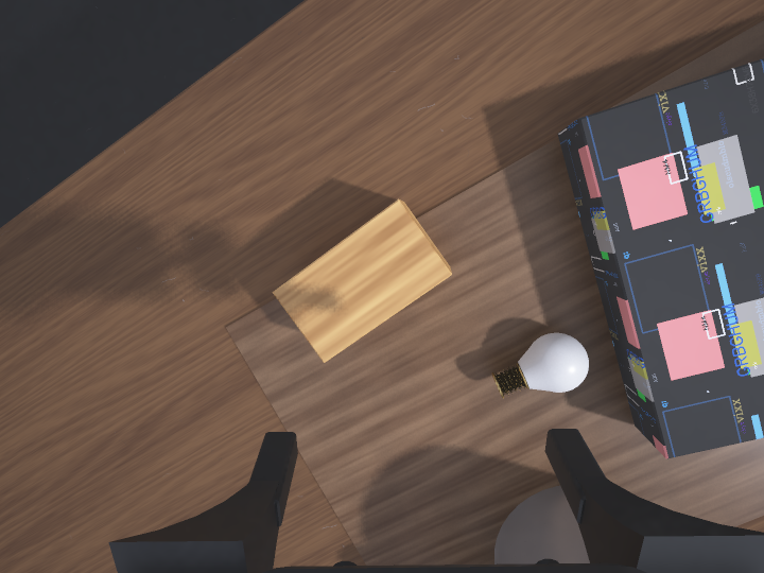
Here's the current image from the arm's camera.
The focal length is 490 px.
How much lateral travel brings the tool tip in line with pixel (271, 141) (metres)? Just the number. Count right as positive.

-0.069

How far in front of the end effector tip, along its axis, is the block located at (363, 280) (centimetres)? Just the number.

9.5

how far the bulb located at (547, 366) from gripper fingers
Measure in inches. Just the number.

4.4

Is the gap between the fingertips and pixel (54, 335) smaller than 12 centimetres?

no

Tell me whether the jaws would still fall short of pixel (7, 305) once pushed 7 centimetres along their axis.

yes

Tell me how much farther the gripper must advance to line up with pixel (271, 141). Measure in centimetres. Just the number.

15.6

